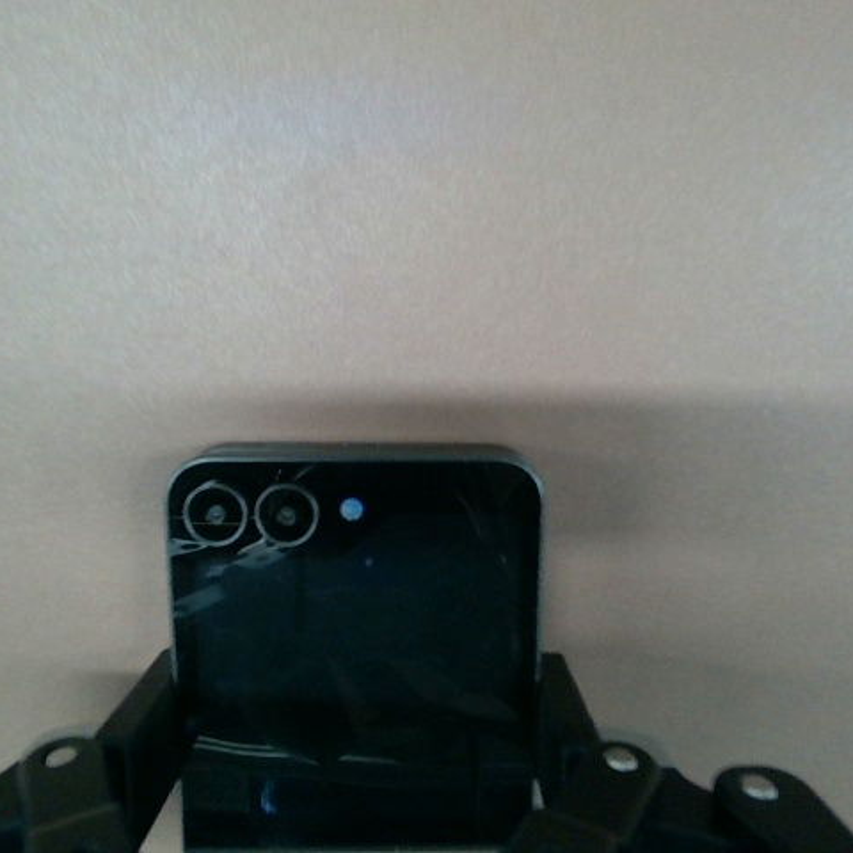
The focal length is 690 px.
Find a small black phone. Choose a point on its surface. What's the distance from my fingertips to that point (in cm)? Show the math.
Where the fingertips would meet: at (367, 679), depth: about 16.4 cm
Small black phone: at (356, 581), depth: about 13.2 cm
Forward = object depth - fingertip depth = 13.2 - 16.4 = -3.2 cm
Right of the fingertips: about 0.0 cm
Down from the fingertips: about -3.0 cm
Straight-line distance = sqrt(forward^2 + right^2 + down^2) = sqrt((-3.2)^2 + 0.0^2 + (-3.0)^2) = 4.4 cm
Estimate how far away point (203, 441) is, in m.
0.146
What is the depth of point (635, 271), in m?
0.143
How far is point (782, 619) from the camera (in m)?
0.155
